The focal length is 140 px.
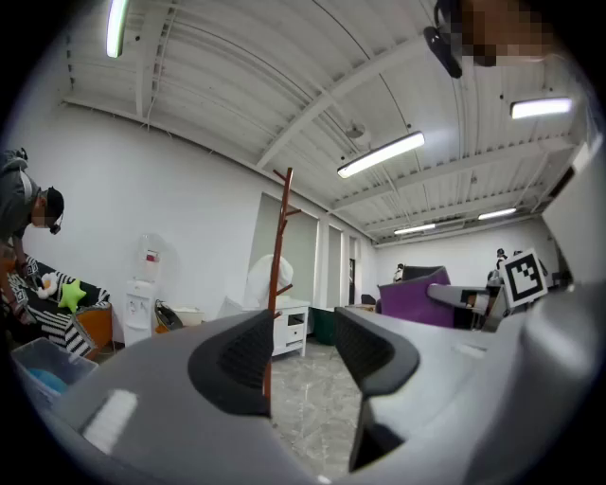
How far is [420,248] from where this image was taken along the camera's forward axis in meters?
3.782

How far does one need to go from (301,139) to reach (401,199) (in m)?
2.413

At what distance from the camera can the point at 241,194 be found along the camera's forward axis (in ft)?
6.290

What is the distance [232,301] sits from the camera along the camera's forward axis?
1.393 metres

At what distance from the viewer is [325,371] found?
4.309ft

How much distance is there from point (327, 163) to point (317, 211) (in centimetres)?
122.9

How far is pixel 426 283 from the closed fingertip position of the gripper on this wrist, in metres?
0.227

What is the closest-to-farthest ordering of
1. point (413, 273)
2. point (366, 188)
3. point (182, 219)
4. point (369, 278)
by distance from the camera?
point (413, 273)
point (182, 219)
point (366, 188)
point (369, 278)

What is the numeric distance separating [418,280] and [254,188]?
2296 mm

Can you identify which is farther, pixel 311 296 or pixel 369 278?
pixel 369 278

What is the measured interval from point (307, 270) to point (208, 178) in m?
2.238

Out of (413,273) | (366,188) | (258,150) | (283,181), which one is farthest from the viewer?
(366,188)

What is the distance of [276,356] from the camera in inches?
62.52

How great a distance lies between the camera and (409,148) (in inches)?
48.18

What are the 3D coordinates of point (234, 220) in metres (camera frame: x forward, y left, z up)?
(1.797, 0.959, 0.282)

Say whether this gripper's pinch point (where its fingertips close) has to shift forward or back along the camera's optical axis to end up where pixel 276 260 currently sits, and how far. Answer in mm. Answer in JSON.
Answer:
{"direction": "forward", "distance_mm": 518}

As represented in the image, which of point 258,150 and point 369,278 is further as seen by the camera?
point 369,278

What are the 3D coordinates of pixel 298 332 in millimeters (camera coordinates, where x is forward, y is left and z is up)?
(1684, 90, -1209)

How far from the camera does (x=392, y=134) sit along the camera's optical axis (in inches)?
54.61

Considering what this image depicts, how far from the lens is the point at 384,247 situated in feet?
15.106

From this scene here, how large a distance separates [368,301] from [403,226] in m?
2.350

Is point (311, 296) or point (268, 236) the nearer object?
point (268, 236)

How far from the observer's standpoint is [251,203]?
2011 millimetres

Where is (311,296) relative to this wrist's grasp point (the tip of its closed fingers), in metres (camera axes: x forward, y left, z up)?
(2.630, -0.121, -1.067)

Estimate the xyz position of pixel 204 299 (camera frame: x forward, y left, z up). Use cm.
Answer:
(138.1, 117.5, -68.2)

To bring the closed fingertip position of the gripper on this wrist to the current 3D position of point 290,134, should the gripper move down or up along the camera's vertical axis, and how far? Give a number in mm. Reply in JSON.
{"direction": "up", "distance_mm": 1281}

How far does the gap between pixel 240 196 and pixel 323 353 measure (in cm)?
258.9
